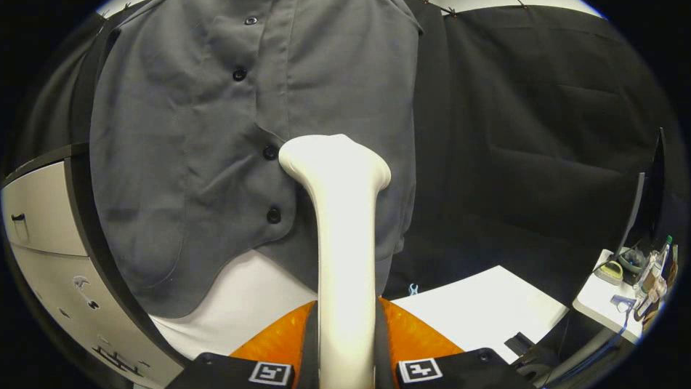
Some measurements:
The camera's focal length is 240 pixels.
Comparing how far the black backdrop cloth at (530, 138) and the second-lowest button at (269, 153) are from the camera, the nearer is the second-lowest button.
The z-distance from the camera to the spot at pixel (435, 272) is 126.7 cm.
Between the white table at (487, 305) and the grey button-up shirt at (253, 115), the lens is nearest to the grey button-up shirt.
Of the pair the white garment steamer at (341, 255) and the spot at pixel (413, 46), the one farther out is the spot at pixel (413, 46).
